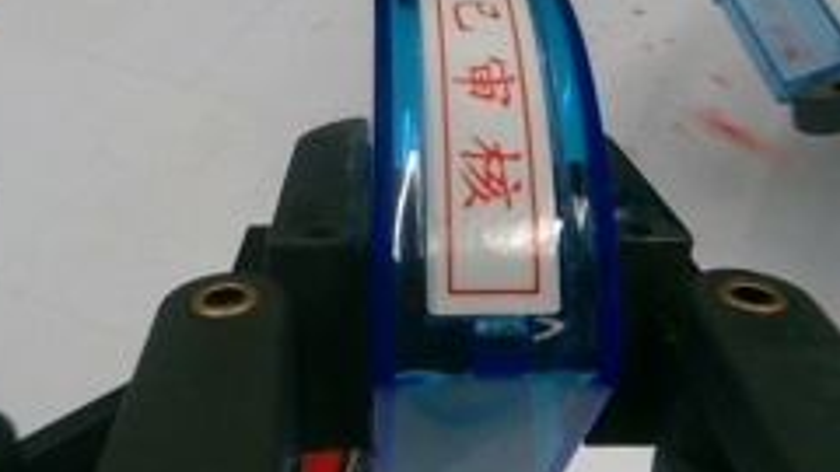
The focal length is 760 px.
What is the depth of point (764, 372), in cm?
6.4
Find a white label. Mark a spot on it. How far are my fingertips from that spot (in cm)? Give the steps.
Where the fingertips would meet: at (443, 202), depth ≈ 10.8 cm
White label: at (488, 169), depth ≈ 7.7 cm
Forward = object depth - fingertip depth = 7.7 - 10.8 = -3.1 cm
Right of the fingertips ≈ 0.3 cm
Down from the fingertips ≈ -0.2 cm
Distance = sqrt(forward^2 + right^2 + down^2) = sqrt((-3.1)^2 + 0.3^2 + (-0.2)^2) = 3.1 cm
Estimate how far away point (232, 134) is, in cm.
31.8
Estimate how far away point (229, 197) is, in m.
0.295
